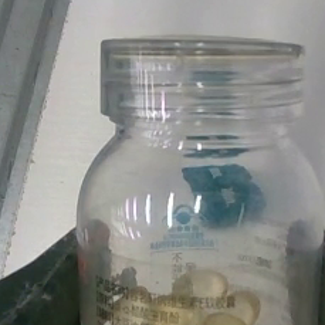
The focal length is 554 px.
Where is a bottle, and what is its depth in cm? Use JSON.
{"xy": [200, 251], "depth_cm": 9.5}
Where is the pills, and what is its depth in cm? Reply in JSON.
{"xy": [192, 314], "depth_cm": 9.6}
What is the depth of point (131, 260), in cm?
9.7
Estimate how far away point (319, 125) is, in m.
0.34
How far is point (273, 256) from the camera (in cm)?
9.9
